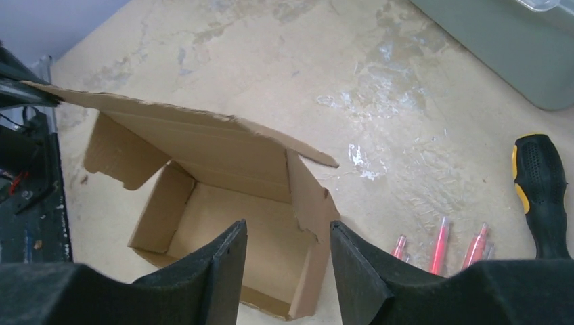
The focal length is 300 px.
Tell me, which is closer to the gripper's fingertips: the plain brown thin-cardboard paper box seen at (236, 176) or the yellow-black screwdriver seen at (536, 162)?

the plain brown thin-cardboard paper box

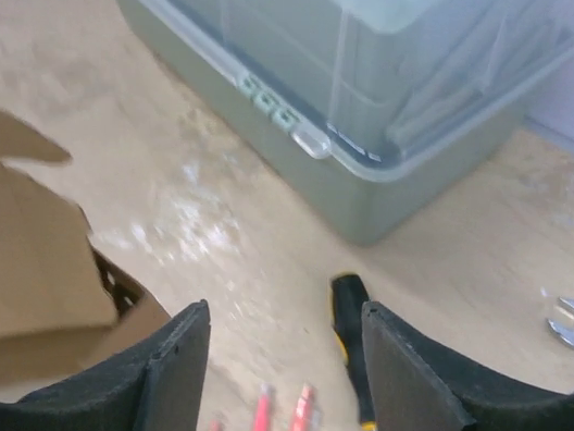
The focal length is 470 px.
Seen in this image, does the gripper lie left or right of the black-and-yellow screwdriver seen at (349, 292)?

left

